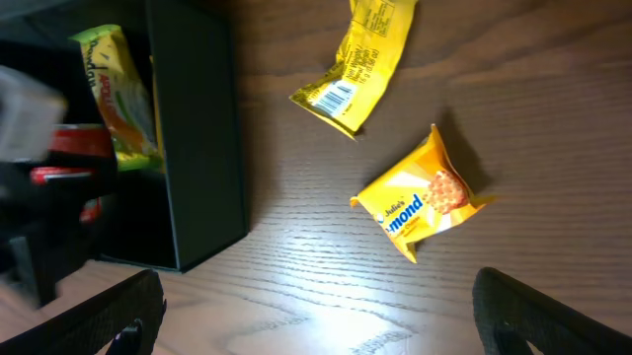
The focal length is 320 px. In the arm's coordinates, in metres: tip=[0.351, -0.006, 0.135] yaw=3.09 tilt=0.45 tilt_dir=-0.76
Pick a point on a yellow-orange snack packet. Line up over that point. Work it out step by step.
Yellow-orange snack packet: pixel (420, 201)
Where the gripper would land: (378, 205)
Error right in the image ≈ 0.026 m
Error up in the image ≈ 0.005 m
Image right, in the arm's axes = (cos(yaw), sin(yaw)) = (cos(3.09), sin(3.09)) = (-0.999, 0.052)
Image up, in the arm's axes = (-sin(yaw), cos(yaw)) = (-0.052, -0.999)
Move = error right × image right + error up × image up = 0.026 × (-0.999, 0.052) + 0.005 × (-0.052, -0.999) = (-0.026, -0.004) m
Goal = tip + move = (0.351, -0.006) + (-0.026, -0.004) = (0.325, -0.010) m
Length of the move = √((-0.026)² + (-0.004)²) = 0.026 m
Lined up before moving (within 0.02 m)? 0.026 ≥ 0.02, so no
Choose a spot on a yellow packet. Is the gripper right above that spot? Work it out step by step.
Yellow packet: pixel (119, 92)
Where the gripper would land: (378, 205)
Error right in the image ≈ -0.209 m
Error up in the image ≈ 0.078 m
Image right, in the arm's axes = (cos(yaw), sin(yaw)) = (cos(3.09), sin(3.09)) = (-0.999, 0.052)
Image up, in the arm's axes = (-sin(yaw), cos(yaw)) = (-0.052, -0.999)
Move = error right × image right + error up × image up = -0.209 × (-0.999, 0.052) + 0.078 × (-0.052, -0.999) = (0.205, -0.089) m
Goal = tip + move = (0.351, -0.006) + (0.205, -0.089) = (0.556, -0.095) m
Length of the move = √(0.205² + (-0.089)²) = 0.223 m
Lined up (within 0.02 m)? 0.223 ≥ 0.02, so no
